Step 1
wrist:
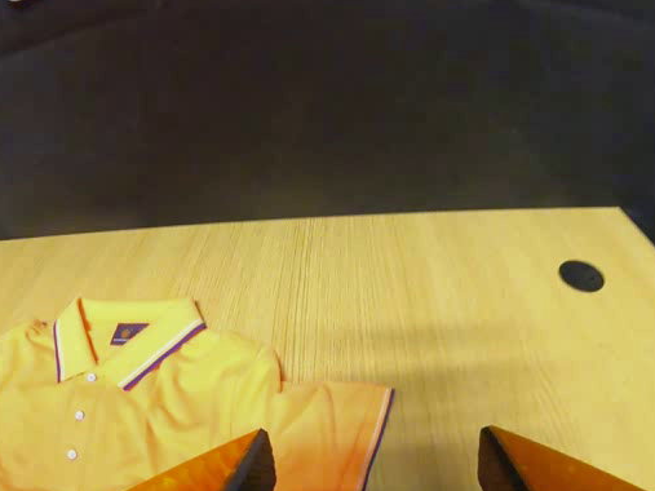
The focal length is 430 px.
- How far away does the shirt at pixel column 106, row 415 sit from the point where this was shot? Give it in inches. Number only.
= 11.0
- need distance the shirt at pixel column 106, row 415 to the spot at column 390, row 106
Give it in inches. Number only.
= 16.0
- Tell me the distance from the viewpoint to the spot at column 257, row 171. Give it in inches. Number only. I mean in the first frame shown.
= 17.9
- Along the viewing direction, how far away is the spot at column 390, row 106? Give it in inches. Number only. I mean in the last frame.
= 15.0
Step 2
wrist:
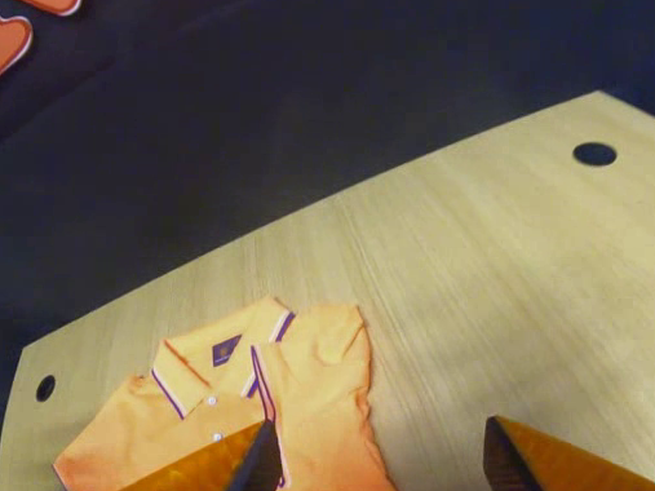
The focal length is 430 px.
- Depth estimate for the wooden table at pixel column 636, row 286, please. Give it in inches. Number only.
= 10.4
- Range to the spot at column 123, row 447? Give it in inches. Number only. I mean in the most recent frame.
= 13.2
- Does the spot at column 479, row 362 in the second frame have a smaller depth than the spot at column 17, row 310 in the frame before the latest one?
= Yes.
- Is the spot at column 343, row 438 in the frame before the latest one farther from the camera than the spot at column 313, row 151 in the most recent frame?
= No.
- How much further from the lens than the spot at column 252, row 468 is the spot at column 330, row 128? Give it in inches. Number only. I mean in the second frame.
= 13.7
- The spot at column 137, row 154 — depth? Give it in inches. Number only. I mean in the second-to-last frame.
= 17.0
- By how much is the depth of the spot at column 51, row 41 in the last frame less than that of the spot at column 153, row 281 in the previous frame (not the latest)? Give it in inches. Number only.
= 5.7
